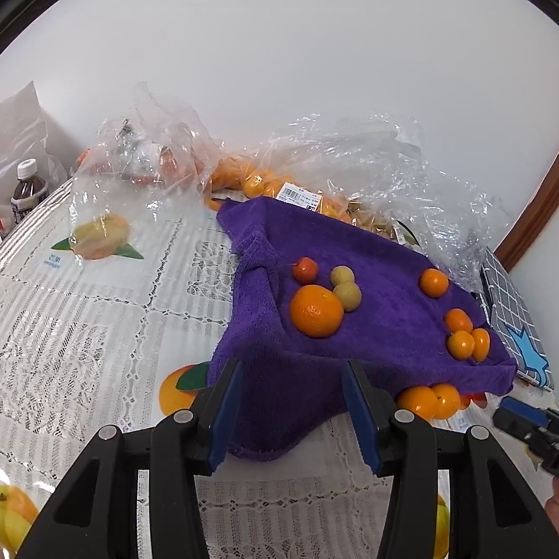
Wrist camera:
In terms of the image's left and right, which way does the purple towel near (396, 333) go to reach the small red fruit near (305, 270)?
left

Is the 100 millimeters opening of the gripper wide enough for the big orange near (315, 307)? (yes/no)
yes

If the purple towel near (396, 333) had to go to where the big orange near (315, 307) is, what would the move be in the camera's left/right, up/down and forward/back directions?
87 millimeters left / 28 millimeters up / 62 millimeters back

